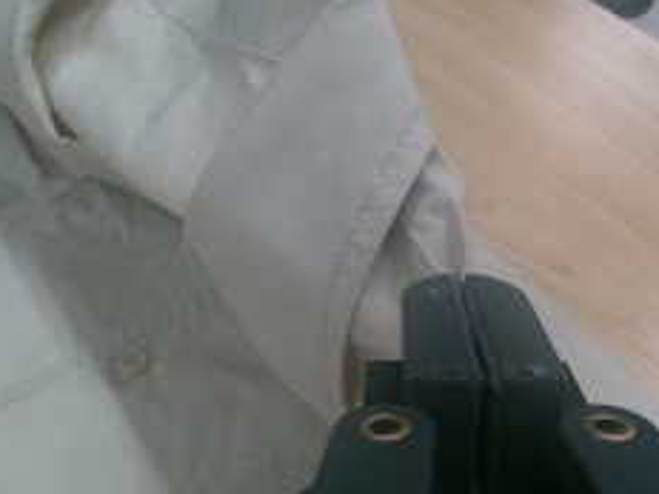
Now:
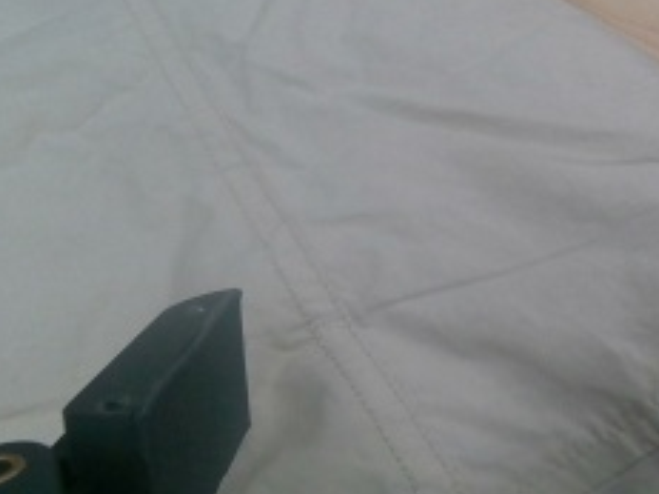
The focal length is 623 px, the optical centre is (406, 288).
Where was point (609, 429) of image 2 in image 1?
out of view
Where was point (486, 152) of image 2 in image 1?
hidden
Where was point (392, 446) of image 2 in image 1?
out of view
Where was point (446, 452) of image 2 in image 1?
out of view
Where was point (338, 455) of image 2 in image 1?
out of view
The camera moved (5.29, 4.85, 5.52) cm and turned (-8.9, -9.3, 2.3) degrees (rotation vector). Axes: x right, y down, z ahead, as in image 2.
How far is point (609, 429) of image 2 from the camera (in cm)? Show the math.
Same point in image 1: out of view, so can't triangulate
Depth by eye ~ 9.0 cm
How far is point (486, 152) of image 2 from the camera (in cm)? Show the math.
Same point in image 1: hidden, so can't triangulate
Depth by eye ~ 11.9 cm
